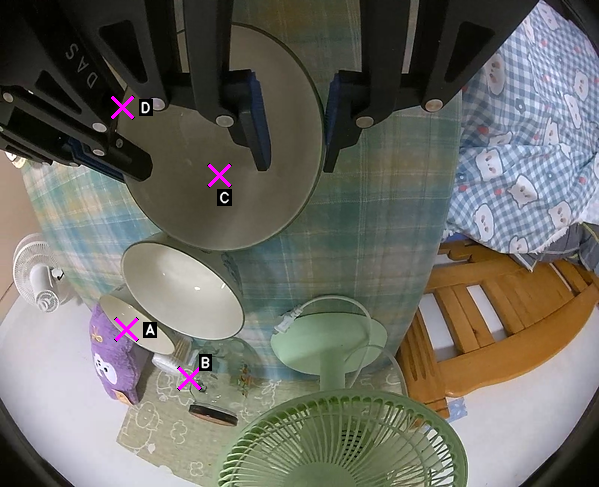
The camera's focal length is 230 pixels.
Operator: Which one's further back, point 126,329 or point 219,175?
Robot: Point 126,329
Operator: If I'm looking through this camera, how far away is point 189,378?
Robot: 36.8 centimeters
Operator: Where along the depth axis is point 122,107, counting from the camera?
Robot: 9.2 centimeters
